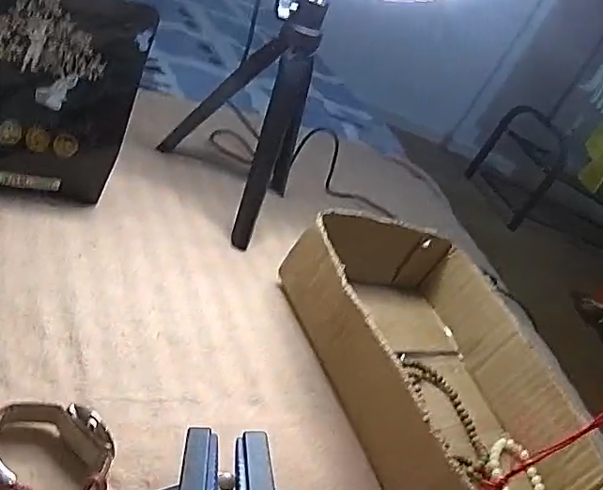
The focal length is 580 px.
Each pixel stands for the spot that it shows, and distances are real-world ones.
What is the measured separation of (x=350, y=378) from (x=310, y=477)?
0.232 ft

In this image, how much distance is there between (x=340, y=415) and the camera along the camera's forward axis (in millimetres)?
358

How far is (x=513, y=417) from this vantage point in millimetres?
429

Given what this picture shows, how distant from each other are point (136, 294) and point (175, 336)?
0.04 m

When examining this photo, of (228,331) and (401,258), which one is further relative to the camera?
(401,258)

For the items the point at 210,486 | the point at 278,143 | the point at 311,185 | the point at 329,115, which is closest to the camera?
the point at 210,486

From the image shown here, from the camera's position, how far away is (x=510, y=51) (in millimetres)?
2139

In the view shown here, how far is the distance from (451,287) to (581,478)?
0.20m

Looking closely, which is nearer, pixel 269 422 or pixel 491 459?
pixel 269 422

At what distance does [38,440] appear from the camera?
0.788 feet

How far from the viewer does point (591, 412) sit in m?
1.29

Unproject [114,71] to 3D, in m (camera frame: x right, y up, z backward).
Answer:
(-0.119, 0.116, -0.354)

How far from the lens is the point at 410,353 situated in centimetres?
44.1

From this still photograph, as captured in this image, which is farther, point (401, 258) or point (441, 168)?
point (441, 168)

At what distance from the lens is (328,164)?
670 mm

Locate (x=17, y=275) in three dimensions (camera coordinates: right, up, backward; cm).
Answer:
(-16.6, -1.5, -31.1)

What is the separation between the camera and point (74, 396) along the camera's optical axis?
0.885 feet

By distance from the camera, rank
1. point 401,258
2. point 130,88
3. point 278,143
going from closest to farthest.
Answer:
1. point 130,88
2. point 278,143
3. point 401,258

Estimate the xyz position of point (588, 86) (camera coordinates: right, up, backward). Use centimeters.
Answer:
(103.3, 57.4, -183.7)

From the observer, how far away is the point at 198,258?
413 millimetres

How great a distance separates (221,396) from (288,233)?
0.21 m

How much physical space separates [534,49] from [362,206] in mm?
1942

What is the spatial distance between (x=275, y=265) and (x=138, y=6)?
222mm
